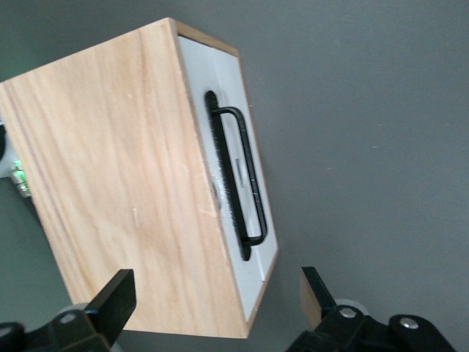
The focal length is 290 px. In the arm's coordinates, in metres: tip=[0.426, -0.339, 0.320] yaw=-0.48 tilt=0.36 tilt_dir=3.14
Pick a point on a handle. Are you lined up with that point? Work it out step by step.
Handle: pixel (253, 182)
Going straight down, the gripper lands at: (293, 168)
Offset right in the image ≈ -0.026 m
Offset up in the image ≈ 0.017 m, ignoring height (the point only appears below the landing spot because of the viewpoint)
Image right, in the arm's axes = (cos(yaw), sin(yaw)) = (cos(-0.48), sin(-0.48)) = (0.887, -0.462)
Image up, in the arm's axes = (-sin(yaw), cos(yaw)) = (0.462, 0.887)
Move = offset right · image right + offset up · image up = -0.026 · (0.887, -0.462) + 0.017 · (0.462, 0.887) = (-0.015, 0.027) m
Goal = tip + move = (0.426, -0.339) + (-0.015, 0.027) = (0.411, -0.312) m
Length of the move = √((-0.015)² + 0.027²) = 0.031 m
Lined up (within 0.02 m)? 0.031 ≥ 0.02, so no
